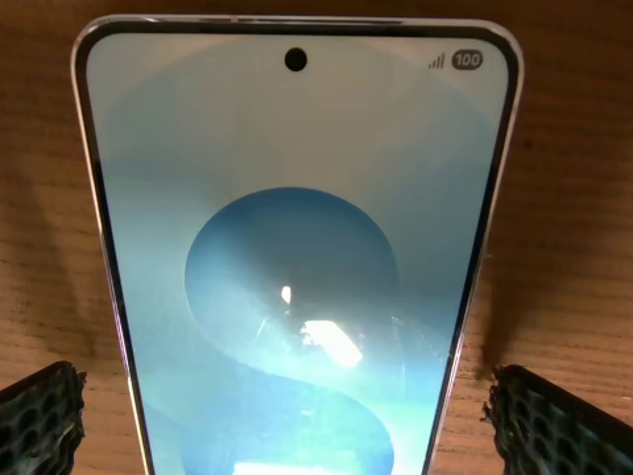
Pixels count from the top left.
fingertips to the phone at pixel <297, 137> = 5.6 cm.
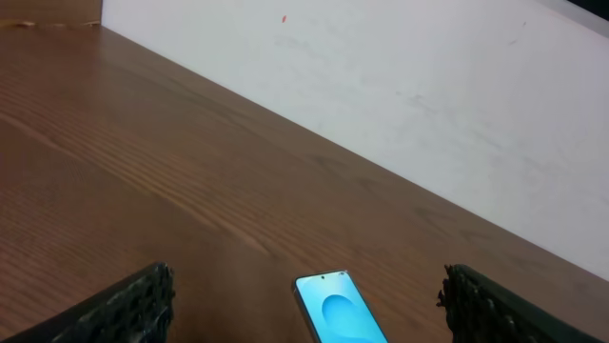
fingertips to the phone at pixel <341, 322> = 21.6 cm.
